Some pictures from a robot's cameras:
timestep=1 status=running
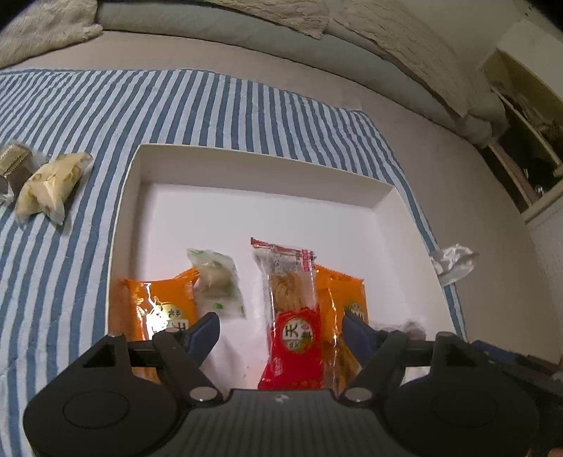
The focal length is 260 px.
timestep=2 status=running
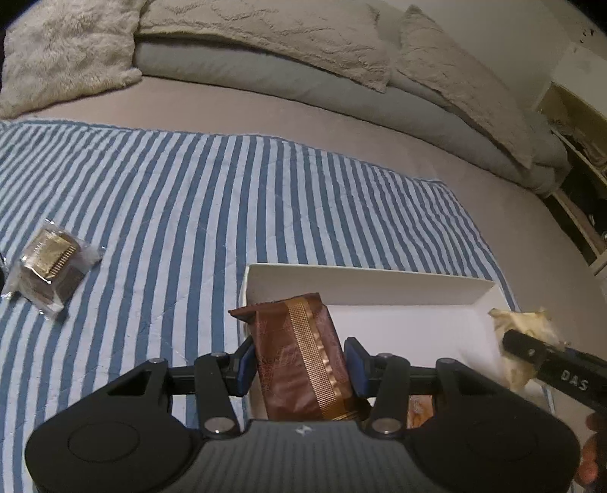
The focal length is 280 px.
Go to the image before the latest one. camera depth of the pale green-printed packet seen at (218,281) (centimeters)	20.4
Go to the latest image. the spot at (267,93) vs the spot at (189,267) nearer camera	spot at (189,267)
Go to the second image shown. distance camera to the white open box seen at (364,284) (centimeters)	25.8
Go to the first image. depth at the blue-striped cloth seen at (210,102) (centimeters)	35.8
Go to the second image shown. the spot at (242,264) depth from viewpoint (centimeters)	27.2
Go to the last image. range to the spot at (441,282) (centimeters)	28.7
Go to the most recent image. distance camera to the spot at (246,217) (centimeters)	31.3
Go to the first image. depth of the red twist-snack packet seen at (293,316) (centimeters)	20.3
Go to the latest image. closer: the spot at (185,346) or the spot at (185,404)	spot at (185,404)
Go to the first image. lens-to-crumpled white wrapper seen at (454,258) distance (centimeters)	31.0
